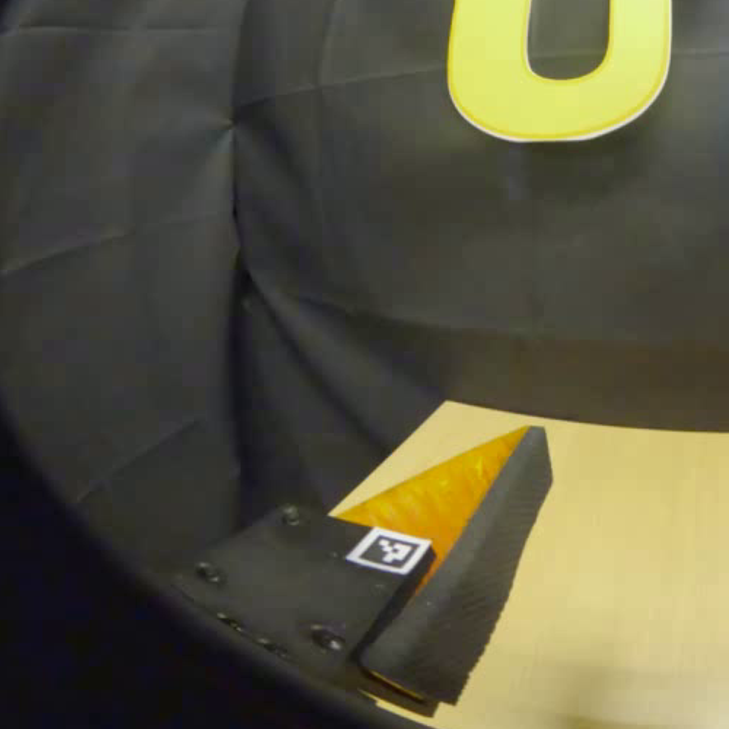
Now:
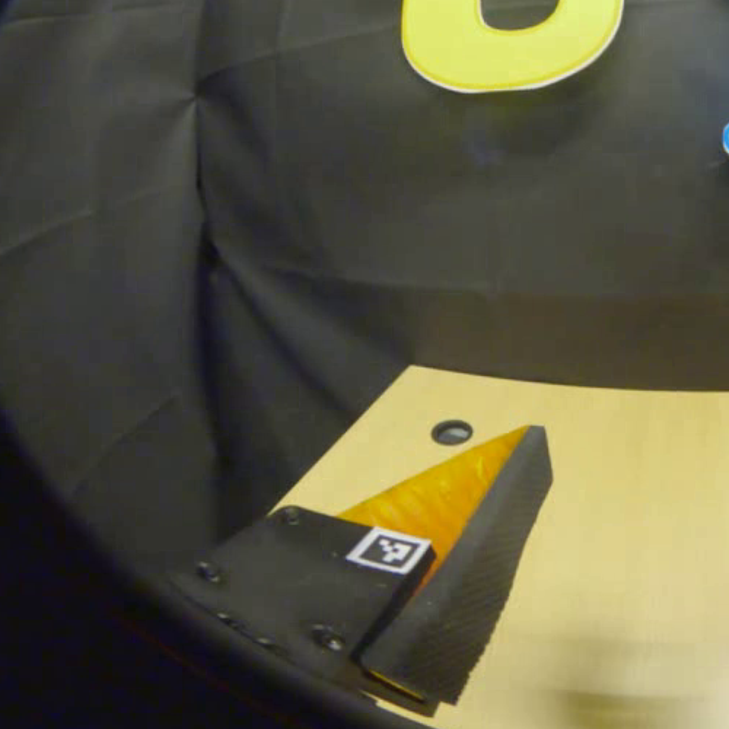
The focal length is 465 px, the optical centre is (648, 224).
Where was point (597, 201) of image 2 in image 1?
[641, 251]
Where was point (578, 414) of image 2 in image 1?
[612, 451]
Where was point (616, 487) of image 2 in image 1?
[650, 526]
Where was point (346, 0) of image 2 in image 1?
[389, 38]
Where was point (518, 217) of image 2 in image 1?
[562, 264]
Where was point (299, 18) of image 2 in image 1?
[340, 52]
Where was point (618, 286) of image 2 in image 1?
[659, 333]
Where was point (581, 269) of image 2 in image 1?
[622, 315]
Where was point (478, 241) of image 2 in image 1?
[522, 285]
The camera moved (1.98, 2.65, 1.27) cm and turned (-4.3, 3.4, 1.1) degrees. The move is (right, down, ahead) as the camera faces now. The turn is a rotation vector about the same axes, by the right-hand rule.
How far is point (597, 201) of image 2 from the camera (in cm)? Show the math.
Match in image 1: (641, 251)
Lens distortion: small
Without the rotation = (641, 251) rotated by (4.3, -3.4, -1.1) degrees = (614, 216)
Shift in x = 614 - 597 = 17 px
Pixels from centre = 614 - 648 = -34 px
Depth = (focal length · move right - pixels from centre · move ahead) / shift = (465 · 1.98 - (-34) · 1.27) / 17 = (920.7 - (-43.18)) / 17 = 963.88 / 17 = 56.7 cm
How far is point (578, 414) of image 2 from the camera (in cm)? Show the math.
Match in image 1: (612, 451)
Lens distortion: too large to triangulate
Depth ≈ 60.6 cm
